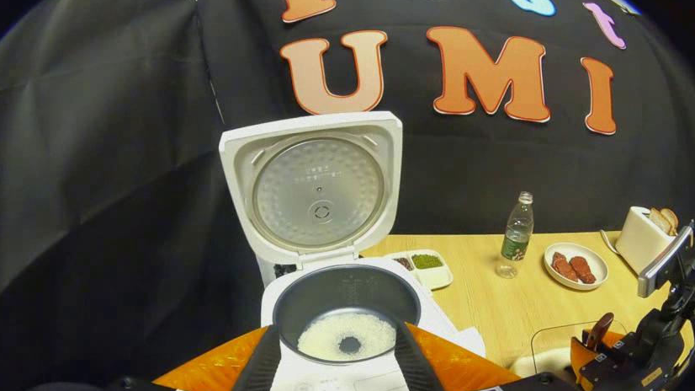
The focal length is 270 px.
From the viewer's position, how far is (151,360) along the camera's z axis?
0.472m

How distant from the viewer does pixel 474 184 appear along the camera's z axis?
757mm

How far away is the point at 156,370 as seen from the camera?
18.69 inches

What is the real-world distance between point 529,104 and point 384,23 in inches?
18.92

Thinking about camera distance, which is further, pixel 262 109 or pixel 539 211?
pixel 262 109

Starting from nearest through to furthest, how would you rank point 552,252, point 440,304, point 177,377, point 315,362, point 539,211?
point 177,377
point 315,362
point 440,304
point 552,252
point 539,211

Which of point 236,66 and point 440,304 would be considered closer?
point 440,304

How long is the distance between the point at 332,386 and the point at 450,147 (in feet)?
2.389

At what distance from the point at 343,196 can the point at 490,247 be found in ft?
1.727

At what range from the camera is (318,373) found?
21.2cm

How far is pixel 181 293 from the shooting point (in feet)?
2.189

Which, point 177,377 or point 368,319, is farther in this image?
point 368,319

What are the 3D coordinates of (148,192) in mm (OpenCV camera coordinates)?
(-525, -26, 574)

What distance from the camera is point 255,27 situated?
76.2cm

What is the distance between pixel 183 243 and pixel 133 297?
0.860 feet

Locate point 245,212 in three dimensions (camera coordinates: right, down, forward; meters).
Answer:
(-0.147, 0.026, 0.367)

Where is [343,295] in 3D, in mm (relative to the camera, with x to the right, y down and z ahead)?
(-5, 196, 437)

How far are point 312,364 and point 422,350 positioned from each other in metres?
0.193

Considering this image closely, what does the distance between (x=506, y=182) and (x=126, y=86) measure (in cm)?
110.2

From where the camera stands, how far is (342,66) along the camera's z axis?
74.2cm

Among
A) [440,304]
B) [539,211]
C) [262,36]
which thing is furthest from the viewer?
[262,36]

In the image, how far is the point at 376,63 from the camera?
699 mm

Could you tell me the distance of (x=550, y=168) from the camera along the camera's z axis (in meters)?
0.645
